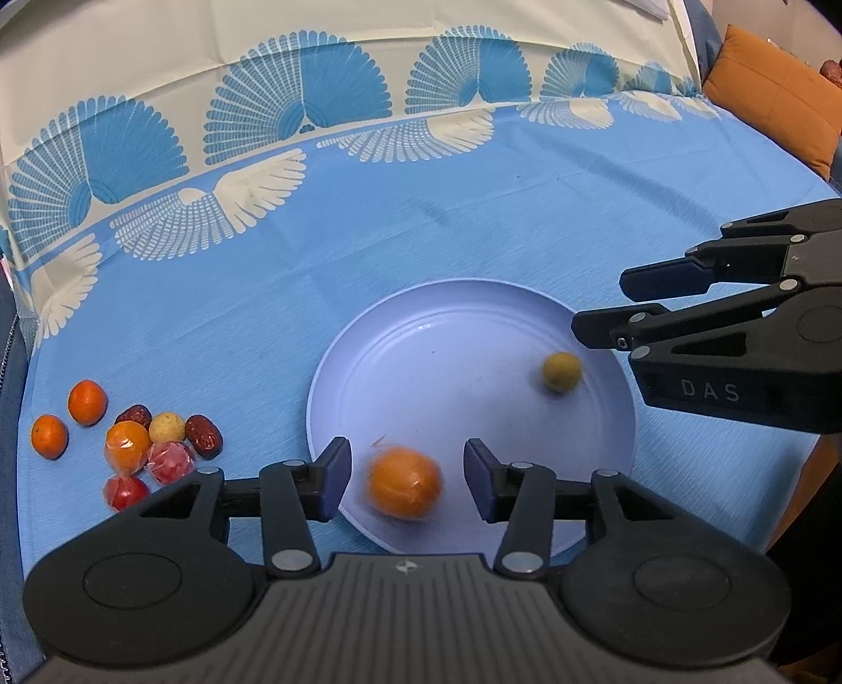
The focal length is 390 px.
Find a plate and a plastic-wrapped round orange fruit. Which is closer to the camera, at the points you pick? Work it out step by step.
Plate: at (437, 366), depth ≈ 26.9 cm
Plastic-wrapped round orange fruit: at (404, 481), depth ≈ 18.2 cm
Compare the depths: 18.2 < 26.9
Closer: plastic-wrapped round orange fruit
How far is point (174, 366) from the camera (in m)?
0.283
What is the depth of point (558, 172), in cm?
43.2
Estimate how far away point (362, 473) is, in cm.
22.3
